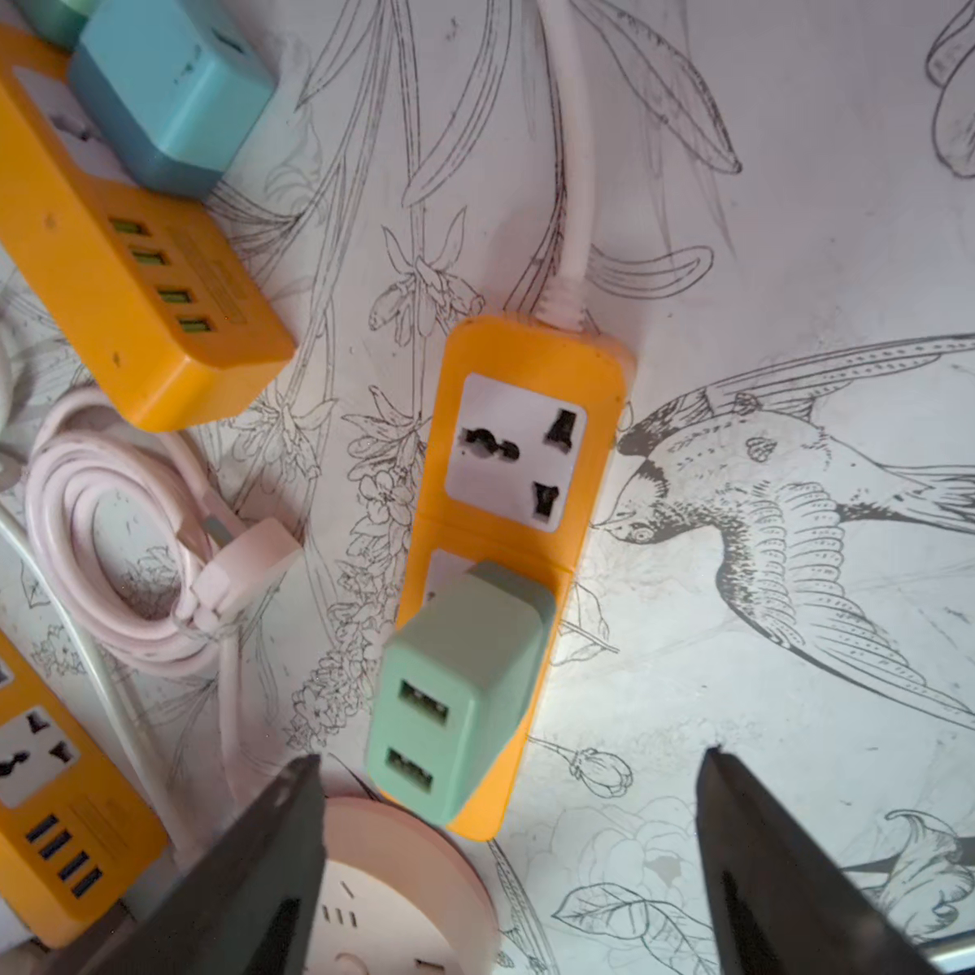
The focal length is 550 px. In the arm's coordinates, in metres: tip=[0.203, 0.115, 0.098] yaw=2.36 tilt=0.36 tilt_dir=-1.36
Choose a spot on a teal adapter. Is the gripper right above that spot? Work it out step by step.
Teal adapter: at (461, 661)
Where the gripper would land: (598, 564)
Error right in the picture ≈ -0.018 m
Error up in the picture ≈ 0.009 m (as if seen from straight overhead; perspective puts the point's pixel below the landing spot)
Picture right, in the arm's axes = (cos(yaw), sin(yaw)) = (cos(2.36), sin(2.36)) = (-0.710, 0.704)
Picture up, in the arm's axes = (-sin(yaw), cos(yaw)) = (-0.704, -0.710)
Move = error right × picture right + error up × picture up = -0.018 × (-0.710, 0.704) + 0.009 × (-0.704, -0.710) = (0.006, -0.019) m
Goal = tip + move = (0.203, 0.115) + (0.006, -0.019) = (0.209, 0.096) m
Distance to move = √(0.006² + (-0.019)²) = 0.01992 m
Lined up (within 0.02 m)? 0.01992 < 0.02, so yes
